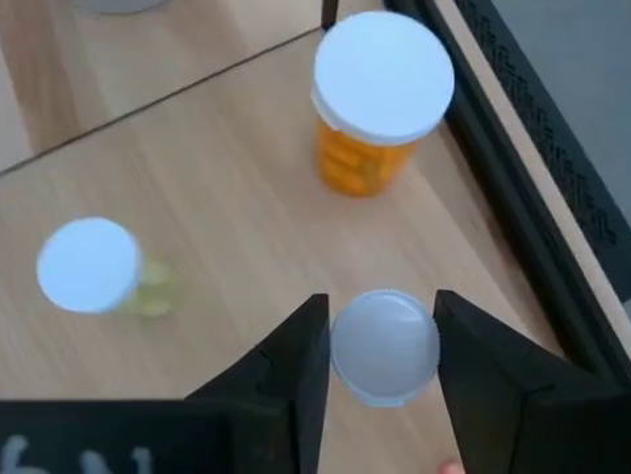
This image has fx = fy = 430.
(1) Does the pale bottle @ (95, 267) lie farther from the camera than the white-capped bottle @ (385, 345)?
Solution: yes
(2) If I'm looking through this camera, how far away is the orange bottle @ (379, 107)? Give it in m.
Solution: 0.132
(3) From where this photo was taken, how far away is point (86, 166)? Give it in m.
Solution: 0.192
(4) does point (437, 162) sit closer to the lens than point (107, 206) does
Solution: no
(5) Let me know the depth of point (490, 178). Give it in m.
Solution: 0.236
